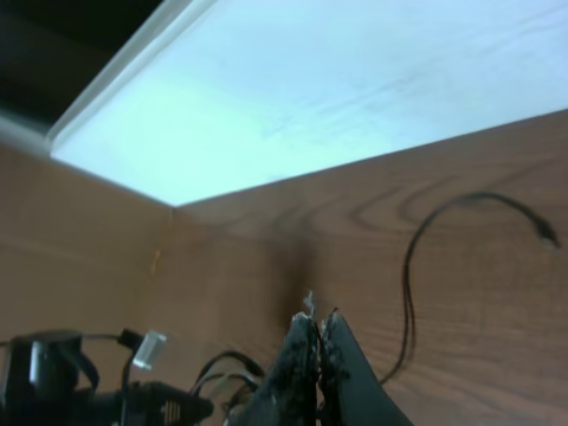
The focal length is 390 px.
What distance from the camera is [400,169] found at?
596mm

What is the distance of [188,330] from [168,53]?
0.607 metres

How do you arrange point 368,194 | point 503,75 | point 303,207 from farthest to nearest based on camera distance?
point 303,207
point 368,194
point 503,75

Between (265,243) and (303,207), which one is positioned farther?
(265,243)

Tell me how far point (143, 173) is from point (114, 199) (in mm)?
172

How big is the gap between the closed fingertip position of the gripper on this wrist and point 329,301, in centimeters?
52.8

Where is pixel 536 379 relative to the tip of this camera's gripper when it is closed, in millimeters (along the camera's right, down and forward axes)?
(249, 134, 274)

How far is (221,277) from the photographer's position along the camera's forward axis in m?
0.865

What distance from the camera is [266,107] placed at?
0.582m

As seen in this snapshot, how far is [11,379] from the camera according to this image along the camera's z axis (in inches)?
16.02

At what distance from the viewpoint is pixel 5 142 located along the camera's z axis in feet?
3.093

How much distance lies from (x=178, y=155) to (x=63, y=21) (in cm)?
30.0

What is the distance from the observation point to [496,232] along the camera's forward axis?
44.9cm

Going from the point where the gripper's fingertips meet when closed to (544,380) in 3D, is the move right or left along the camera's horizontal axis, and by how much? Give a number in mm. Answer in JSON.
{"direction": "right", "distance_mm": 254}

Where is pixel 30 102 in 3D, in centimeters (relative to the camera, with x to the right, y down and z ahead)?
(-55.8, -24.4, 87.6)

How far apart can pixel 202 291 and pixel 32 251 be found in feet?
1.423

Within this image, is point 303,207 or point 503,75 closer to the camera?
point 503,75

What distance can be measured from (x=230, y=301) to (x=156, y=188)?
1.423 feet

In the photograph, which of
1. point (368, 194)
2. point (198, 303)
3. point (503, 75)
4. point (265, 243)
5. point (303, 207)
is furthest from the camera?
point (198, 303)

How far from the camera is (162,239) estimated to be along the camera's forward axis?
1.170 meters

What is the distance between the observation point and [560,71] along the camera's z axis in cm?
39.3

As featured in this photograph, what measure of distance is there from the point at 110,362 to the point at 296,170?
2.425 ft

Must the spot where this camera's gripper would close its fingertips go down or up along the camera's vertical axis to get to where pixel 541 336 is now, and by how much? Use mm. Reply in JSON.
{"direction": "down", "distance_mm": 94}

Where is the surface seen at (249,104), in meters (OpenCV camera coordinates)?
(-0.052, -0.164, 0.586)

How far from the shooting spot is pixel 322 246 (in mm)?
665

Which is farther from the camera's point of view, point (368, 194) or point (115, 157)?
point (115, 157)

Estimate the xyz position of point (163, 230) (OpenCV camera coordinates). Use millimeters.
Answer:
(-356, 51, 1174)
